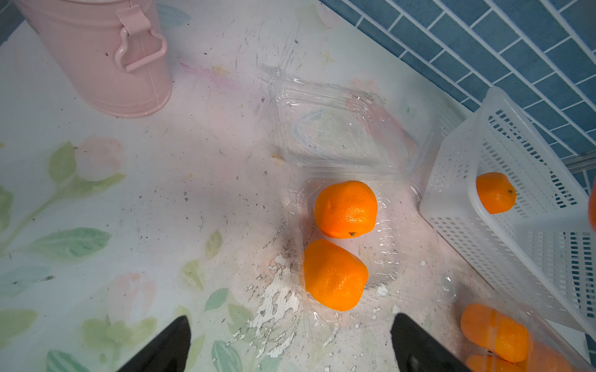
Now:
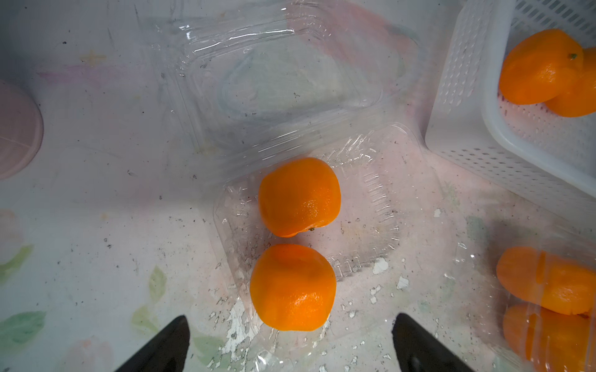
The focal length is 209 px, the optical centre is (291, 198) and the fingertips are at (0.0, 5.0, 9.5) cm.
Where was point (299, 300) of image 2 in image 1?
[347, 277]
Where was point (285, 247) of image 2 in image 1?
[330, 242]
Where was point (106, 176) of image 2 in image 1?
[202, 147]
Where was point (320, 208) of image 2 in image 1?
[365, 218]
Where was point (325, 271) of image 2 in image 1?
[362, 264]
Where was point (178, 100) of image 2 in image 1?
[269, 118]
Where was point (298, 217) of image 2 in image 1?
[350, 219]
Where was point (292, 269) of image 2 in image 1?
[343, 254]
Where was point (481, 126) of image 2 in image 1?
[465, 200]
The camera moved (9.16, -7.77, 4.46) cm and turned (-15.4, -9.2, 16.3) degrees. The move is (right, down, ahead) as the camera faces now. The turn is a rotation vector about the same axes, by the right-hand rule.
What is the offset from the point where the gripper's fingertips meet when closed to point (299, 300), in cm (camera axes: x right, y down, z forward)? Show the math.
In image 1: (347, 277)
Lens distortion: small
With the camera's turn undone = (347, 277) rotated by (15.4, 9.2, -16.3) degrees = (393, 198)
Shift in y = 198 - 300 = -102 px
Pixels from centre = 198 - 198 = 0 px
Depth = (focal length * move down - pixels from centre * move ahead) / shift = (209 * (-7.77) - 0 * 4.46) / (-102) = (-1623.93 - 0) / (-102) = -1623.93 / (-102) = 15.9 cm
Right of the camera: about 0.6 cm
Down from the camera: about 7.3 cm
From the fingertips = (right, down, depth) - fingertips = (0.6, 7.3, 15.9) - (0.0, 5.0, 9.5) = (0.6, 2.3, 6.4) cm
Between the fingers? no
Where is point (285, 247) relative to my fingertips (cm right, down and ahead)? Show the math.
In image 1: (330, 242)
Lens distortion: small
With the camera's turn undone = (330, 242) rotated by (15.4, 9.2, -16.3) degrees = (368, 169)
Shift in x = 368 - 285 = 83 px
Pixels from centre = 368 - 291 = 77 px
Depth = (focal length * move right - pixels from centre * move ahead) / shift = (209 * 9.16 - 77 * 4.46) / 83 = (1914.44 - 343.42) / 83 = 1571.02 / 83 = 18.9 cm
Right of the camera: about -0.5 cm
Down from the camera: about 4.2 cm
From the fingertips = (right, down, depth) - fingertips = (-0.5, 4.2, 18.9) - (0.0, 5.0, 9.5) = (-0.5, -0.8, 9.4) cm
Between the fingers? no
